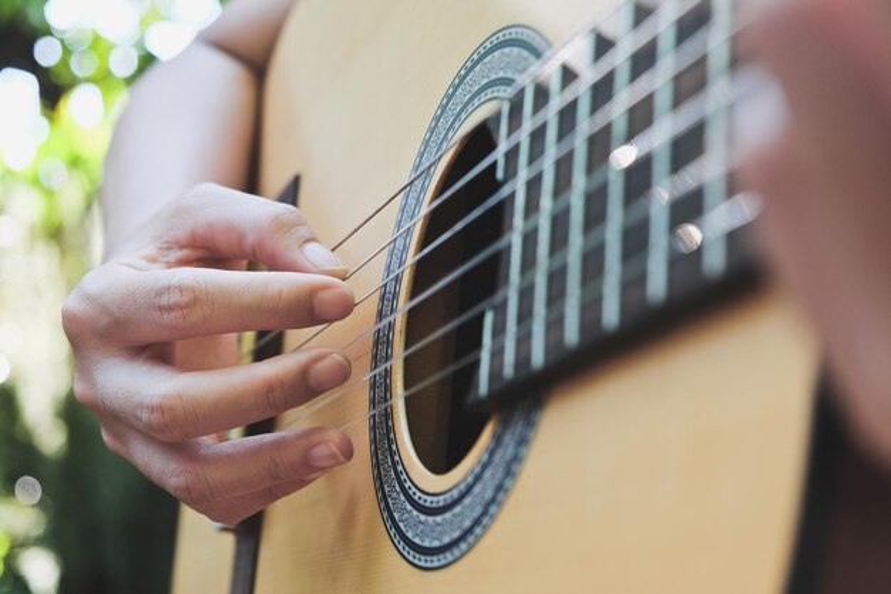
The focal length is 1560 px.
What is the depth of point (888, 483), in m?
0.24
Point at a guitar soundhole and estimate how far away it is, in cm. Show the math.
Pixel: (447, 308)
Endpoints: (430, 470), (481, 126)
Apparent size = √((481 − 430)² + (470 − 126)²) = 348 px
True size ≈ 8.3 cm
Depth = focal length × true size ÷ apparent size = 1560 × 8.3 ÷ 348 = 37.2 cm
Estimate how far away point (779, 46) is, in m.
0.23
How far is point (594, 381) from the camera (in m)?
0.28
